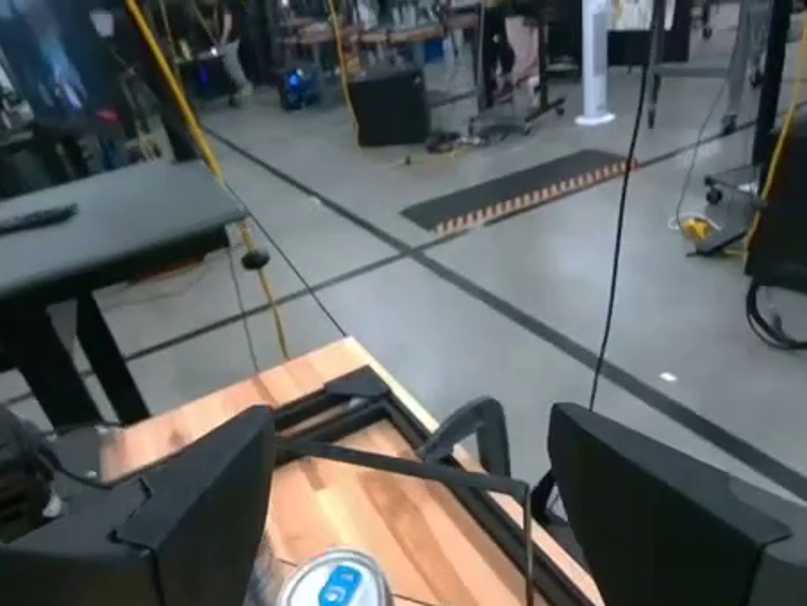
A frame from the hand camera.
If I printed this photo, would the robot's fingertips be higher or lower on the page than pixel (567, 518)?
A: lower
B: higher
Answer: B
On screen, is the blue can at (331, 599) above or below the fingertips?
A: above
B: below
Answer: B
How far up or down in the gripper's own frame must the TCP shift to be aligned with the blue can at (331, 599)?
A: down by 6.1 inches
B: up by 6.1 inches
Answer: A
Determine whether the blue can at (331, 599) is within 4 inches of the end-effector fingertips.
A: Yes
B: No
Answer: B
